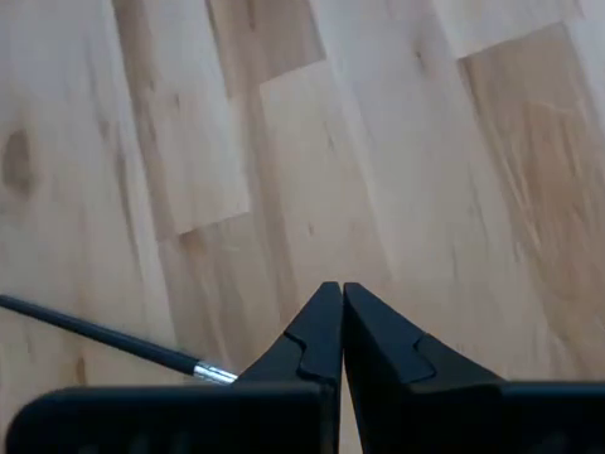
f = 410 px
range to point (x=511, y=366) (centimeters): 13.1
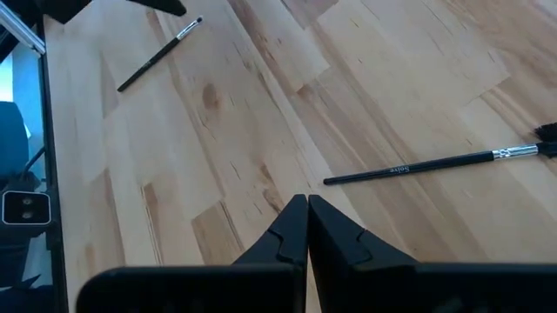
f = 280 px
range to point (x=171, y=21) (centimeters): 34.5
